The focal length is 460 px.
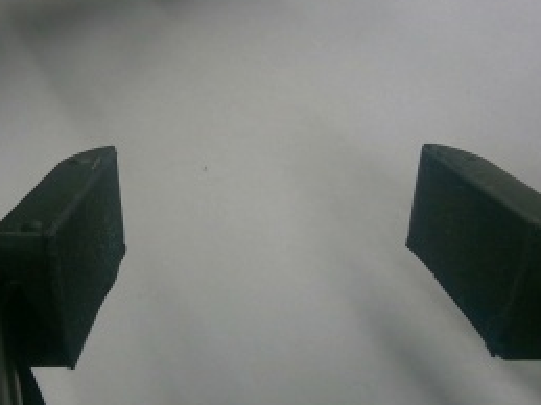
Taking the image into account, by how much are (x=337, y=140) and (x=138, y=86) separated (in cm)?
11.4

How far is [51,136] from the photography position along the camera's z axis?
0.240 metres

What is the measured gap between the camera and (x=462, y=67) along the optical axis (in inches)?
7.17

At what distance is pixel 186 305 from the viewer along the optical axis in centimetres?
17.8

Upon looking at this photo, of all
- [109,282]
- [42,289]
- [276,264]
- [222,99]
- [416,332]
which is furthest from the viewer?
[222,99]

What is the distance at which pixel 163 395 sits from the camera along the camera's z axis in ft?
0.547

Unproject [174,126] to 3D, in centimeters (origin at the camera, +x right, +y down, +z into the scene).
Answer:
(-4.7, -3.7, 21.6)

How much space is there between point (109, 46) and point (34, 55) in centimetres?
6.0

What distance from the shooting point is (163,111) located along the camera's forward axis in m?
0.221

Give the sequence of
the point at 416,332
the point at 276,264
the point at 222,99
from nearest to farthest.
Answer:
the point at 416,332 → the point at 276,264 → the point at 222,99

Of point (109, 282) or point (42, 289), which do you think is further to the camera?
point (109, 282)

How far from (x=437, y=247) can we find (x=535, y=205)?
0.026 m

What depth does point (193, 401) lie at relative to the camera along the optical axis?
0.163 meters

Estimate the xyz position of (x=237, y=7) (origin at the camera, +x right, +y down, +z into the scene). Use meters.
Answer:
(-0.018, -0.103, 0.234)

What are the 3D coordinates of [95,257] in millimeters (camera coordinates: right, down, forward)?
(-34, 11, 86)

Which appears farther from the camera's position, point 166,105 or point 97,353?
point 166,105

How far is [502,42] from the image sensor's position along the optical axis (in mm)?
181

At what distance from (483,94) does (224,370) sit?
14.0 cm

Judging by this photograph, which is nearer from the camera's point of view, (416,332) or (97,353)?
(416,332)

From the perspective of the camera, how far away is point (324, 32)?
210mm

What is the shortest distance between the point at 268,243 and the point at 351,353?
0.050 metres

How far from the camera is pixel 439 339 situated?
148 millimetres
